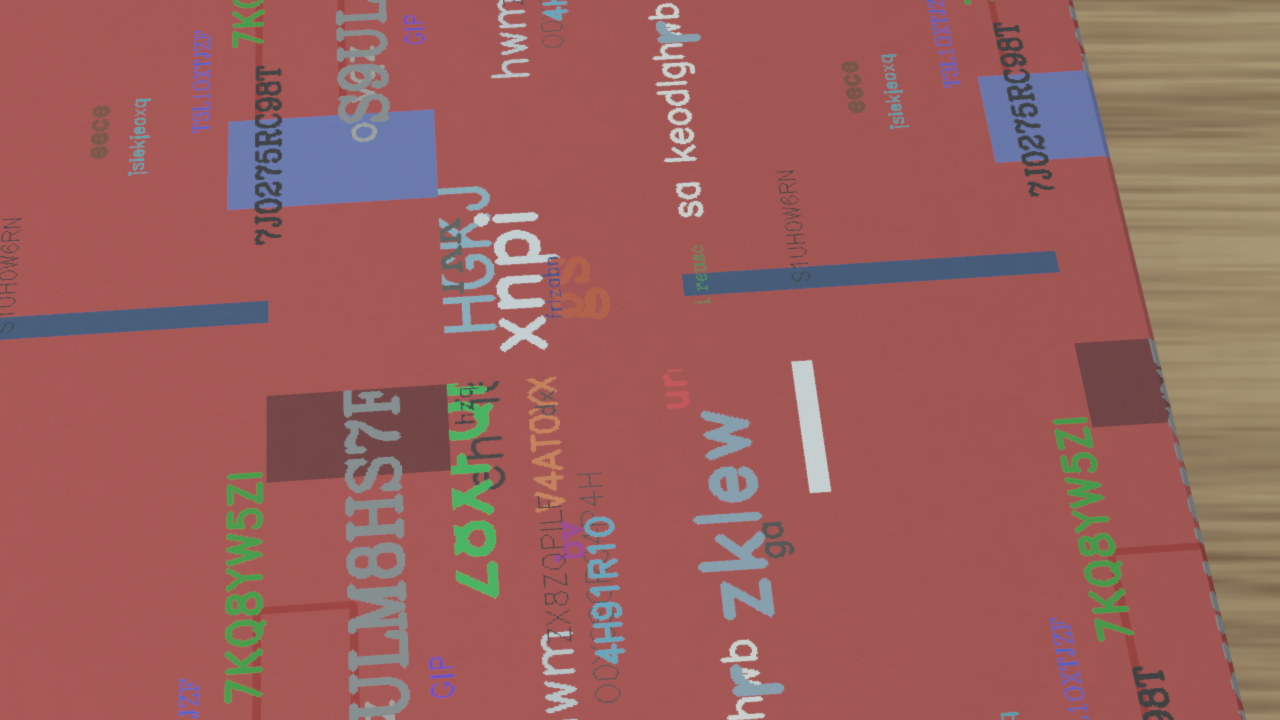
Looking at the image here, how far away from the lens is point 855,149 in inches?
13.77

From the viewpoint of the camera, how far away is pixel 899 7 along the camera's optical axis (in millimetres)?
365

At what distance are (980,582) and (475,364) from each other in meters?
0.068

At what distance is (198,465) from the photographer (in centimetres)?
32.0

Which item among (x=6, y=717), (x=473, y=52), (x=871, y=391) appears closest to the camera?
(x=6, y=717)

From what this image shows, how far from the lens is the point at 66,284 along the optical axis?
1.103 ft

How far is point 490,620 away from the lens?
12.12 inches

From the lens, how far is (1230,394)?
39.6 cm

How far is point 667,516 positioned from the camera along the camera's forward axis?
1.037 feet

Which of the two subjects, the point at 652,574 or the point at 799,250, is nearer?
the point at 652,574

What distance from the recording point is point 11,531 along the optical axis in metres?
0.315

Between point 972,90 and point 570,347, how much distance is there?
2.71 inches

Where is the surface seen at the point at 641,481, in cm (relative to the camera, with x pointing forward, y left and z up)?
(31.9, 0.0, -1.5)

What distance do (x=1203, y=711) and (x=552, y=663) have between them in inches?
2.94

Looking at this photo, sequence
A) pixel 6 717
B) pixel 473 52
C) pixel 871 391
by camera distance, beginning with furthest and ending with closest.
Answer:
pixel 473 52
pixel 871 391
pixel 6 717

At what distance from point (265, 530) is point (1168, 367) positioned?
0.151 meters

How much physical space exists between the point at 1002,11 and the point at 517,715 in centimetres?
12.7

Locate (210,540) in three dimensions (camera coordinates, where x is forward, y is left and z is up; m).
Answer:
(0.314, 0.051, -0.022)

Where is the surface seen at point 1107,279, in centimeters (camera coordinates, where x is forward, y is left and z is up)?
(33.7, -6.0, 1.0)

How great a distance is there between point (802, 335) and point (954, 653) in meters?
0.048

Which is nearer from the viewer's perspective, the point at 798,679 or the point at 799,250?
the point at 798,679

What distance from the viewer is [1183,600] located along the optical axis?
0.310 m
